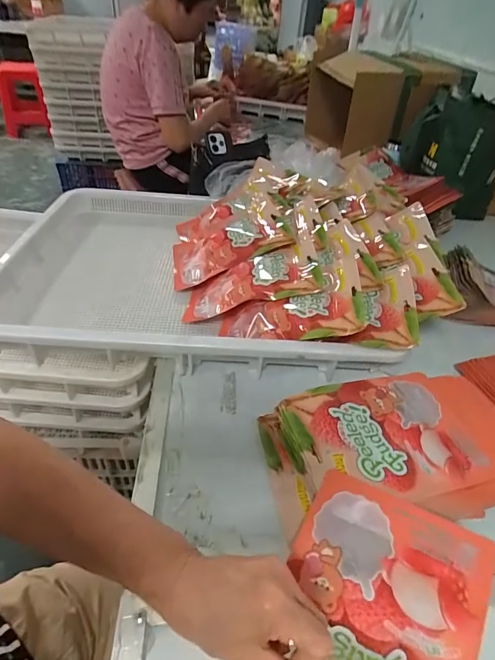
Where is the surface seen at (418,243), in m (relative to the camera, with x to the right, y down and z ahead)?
(0.281, -0.141, 0.644)

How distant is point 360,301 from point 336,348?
8.5cm

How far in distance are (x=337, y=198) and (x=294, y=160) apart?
35.1 centimetres

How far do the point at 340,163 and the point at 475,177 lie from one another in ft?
1.12

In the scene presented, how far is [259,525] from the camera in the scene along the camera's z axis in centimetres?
40.4

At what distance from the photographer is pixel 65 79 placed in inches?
60.47

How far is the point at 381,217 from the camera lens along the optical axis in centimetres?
73.0

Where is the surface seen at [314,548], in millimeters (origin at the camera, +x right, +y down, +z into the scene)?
(63, 206, 370)

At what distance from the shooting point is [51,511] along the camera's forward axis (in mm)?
279

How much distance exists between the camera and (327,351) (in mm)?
524

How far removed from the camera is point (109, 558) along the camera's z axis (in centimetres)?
27.4

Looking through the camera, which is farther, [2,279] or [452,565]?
[2,279]

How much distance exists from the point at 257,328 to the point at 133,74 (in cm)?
112.9

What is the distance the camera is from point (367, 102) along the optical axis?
122.7 cm

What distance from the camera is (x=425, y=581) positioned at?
1.088 ft

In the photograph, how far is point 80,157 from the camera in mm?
1805

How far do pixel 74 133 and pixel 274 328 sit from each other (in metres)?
1.64

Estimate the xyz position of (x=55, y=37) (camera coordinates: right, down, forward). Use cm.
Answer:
(-69.2, -105.4, 141.6)

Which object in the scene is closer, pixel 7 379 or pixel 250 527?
pixel 250 527

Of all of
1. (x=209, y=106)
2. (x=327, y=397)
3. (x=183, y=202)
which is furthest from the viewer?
(x=209, y=106)

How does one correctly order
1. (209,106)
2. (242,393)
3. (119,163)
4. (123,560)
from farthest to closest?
(119,163), (209,106), (242,393), (123,560)

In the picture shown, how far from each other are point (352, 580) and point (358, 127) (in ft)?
4.43

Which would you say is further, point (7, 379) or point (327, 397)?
point (7, 379)
